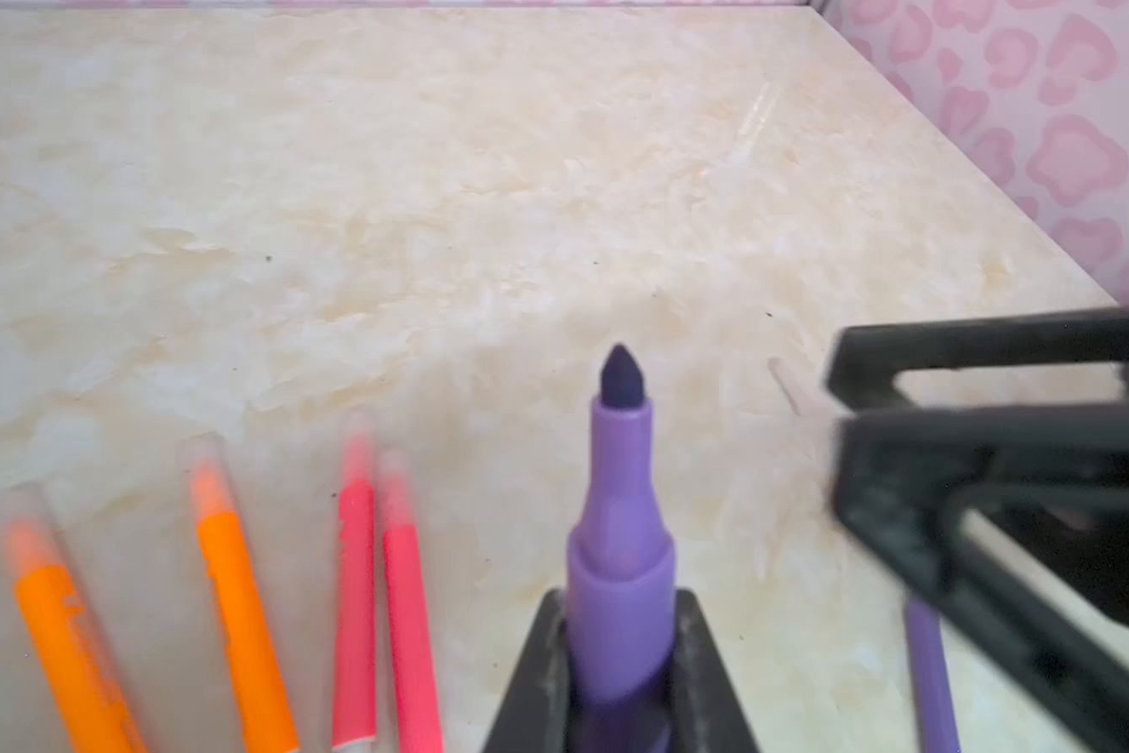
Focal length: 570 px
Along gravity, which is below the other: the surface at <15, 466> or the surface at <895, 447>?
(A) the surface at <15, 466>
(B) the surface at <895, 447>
A
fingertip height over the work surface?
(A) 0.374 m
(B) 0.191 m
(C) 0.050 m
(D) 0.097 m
B
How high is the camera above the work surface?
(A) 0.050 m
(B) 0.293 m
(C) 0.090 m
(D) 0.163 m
B
